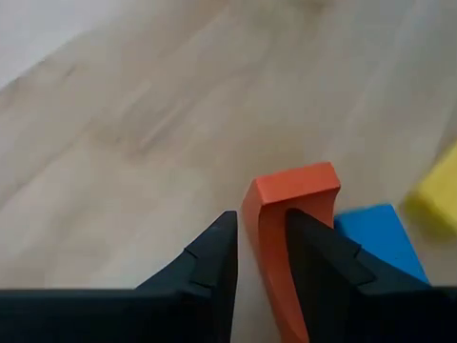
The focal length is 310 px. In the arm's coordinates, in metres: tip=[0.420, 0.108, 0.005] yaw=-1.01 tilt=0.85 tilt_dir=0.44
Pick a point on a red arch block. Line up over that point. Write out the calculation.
Red arch block: at (288, 203)
Where the gripper would land: (258, 228)
Error right in the picture: about 0.008 m
Error up in the picture: about 0.005 m
Picture right, in the arm's axes = (cos(yaw), sin(yaw)) = (cos(-1.01), sin(-1.01)) = (0.532, -0.847)
Picture up, in the arm's axes = (-sin(yaw), cos(yaw)) = (0.847, 0.532)
Move = error right * picture right + error up * picture up = 0.008 * (0.532, -0.847) + 0.005 * (0.847, 0.532) = (0.008, -0.004) m
Goal = tip + move = (0.420, 0.108) + (0.008, -0.004) = (0.428, 0.104) m
Length of the move = sqrt(0.008^2 + (-0.004)^2) = 0.009 m
Lined up before the move (within 0.02 m)? 0.009 < 0.02, so yes
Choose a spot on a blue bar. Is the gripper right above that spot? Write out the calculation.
Blue bar: at (383, 245)
Where the gripper would land: (258, 228)
Error right in the picture: about 0.043 m
Error up in the picture: about -0.006 m
Picture right, in the arm's axes = (cos(yaw), sin(yaw)) = (cos(-1.01), sin(-1.01)) = (0.532, -0.847)
Picture up, in the arm's axes = (-sin(yaw), cos(yaw)) = (0.847, 0.532)
Move = error right * picture right + error up * picture up = 0.043 * (0.532, -0.847) + (-0.006) * (0.847, 0.532) = (0.018, -0.040) m
Goal = tip + move = (0.420, 0.108) + (0.018, -0.040) = (0.438, 0.068) m
Length of the move = sqrt(0.018^2 + (-0.040)^2) = 0.044 m
Lined up (within 0.02 m)? 0.044 >= 0.02, so no
